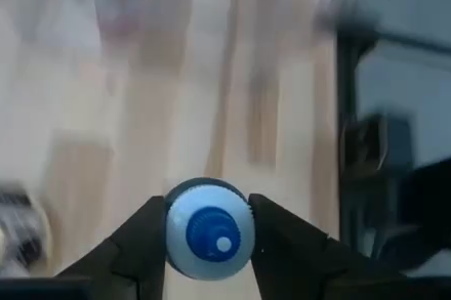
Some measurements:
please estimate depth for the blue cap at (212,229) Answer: 87 millimetres
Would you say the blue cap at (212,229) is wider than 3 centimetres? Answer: no
